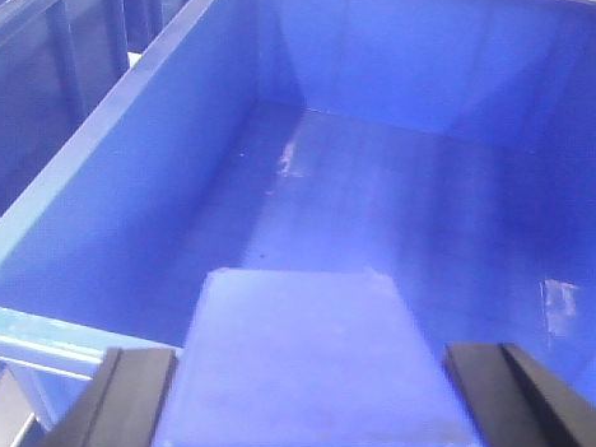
### what's the real distance point (64,162) to point (569,400)
Roughly is fine. Say it as you would aloud.
thirty-two centimetres

### distance camera point (549,43)
Roughly is fine. Say it as you would aloud.
sixty centimetres

### camera to point (478,438) distance pls
Roughly is fine. Say it as you would aloud.
eight centimetres

### From point (478,438), how far is point (182,184)? Roughly is fine. Say it as you would aloud.
forty-six centimetres

### Identify whichever of point (482,75) and point (64,162) lies farther from the camera.
point (482,75)

### Where along the depth axis is point (569,400), counting from the camera? Roughly is fine. Say it as you would aloud.
nine centimetres

### what depth is point (383,49) at
Roughly is fine. Say it as you would aloud.
sixty-three centimetres

